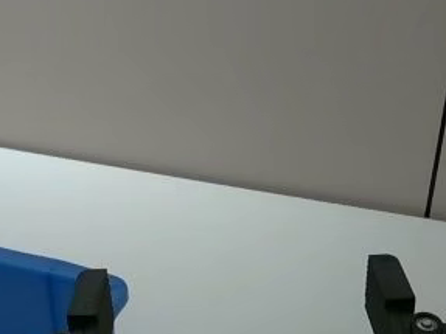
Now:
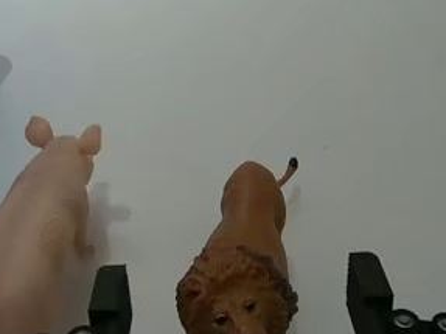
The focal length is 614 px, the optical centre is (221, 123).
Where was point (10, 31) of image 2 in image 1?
out of view
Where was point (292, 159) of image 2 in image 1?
out of view
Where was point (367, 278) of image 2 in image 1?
on the gripper
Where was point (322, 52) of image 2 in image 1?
out of view
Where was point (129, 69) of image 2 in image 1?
out of view
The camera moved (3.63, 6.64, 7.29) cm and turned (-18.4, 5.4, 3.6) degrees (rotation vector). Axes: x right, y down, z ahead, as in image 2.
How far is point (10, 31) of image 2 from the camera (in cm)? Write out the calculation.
Same point in image 1: out of view, so can't triangulate
Estimated depth ~ 36.8 cm
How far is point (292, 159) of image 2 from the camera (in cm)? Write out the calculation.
Same point in image 1: out of view, so can't triangulate
Estimated depth ~ 28.7 cm
